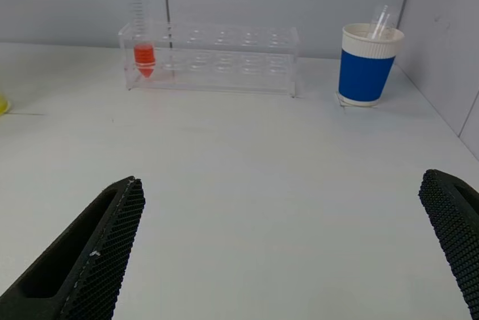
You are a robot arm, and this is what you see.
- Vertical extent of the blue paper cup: 3.5 inches
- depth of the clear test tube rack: 23.8 inches
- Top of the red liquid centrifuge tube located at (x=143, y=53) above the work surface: 2.0 inches
